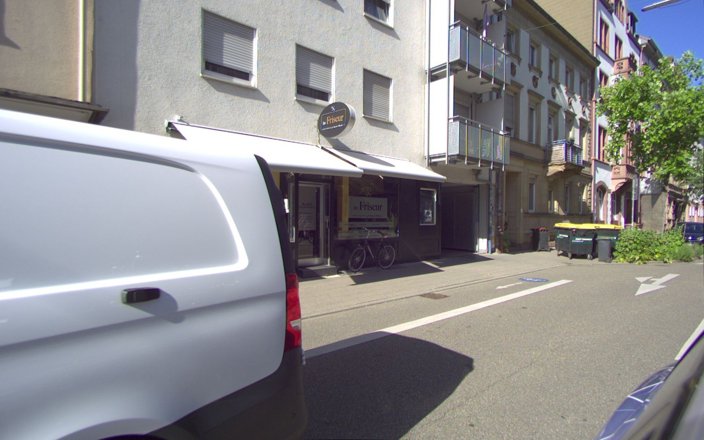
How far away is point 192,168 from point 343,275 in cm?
772

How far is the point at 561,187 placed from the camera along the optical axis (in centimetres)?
1956

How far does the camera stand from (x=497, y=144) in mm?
12449

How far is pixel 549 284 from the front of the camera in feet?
28.1

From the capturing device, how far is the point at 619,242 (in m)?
14.2

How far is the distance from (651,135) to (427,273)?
11.7m

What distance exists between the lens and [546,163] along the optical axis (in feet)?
58.9

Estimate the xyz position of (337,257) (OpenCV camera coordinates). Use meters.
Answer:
(-0.26, 1.05, 9.66)

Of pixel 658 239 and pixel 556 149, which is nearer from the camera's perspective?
pixel 658 239

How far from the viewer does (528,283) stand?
28.7ft

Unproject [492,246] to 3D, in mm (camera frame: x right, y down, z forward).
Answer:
(5918, 1200, 14787)

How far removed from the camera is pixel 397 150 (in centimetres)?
1121

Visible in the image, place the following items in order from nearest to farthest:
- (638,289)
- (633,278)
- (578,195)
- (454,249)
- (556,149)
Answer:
1. (638,289)
2. (633,278)
3. (454,249)
4. (556,149)
5. (578,195)

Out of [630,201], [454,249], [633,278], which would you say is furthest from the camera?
[630,201]

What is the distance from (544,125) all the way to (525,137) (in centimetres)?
229

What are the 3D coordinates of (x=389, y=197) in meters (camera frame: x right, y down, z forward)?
(1.45, -0.59, 12.36)

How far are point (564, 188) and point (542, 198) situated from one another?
2848 mm

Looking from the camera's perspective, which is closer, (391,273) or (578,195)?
(391,273)

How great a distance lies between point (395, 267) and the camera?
10.6 metres

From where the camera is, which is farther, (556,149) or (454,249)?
(556,149)

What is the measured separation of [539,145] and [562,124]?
3149 mm

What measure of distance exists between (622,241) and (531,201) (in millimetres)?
4867

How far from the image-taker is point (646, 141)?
568 inches
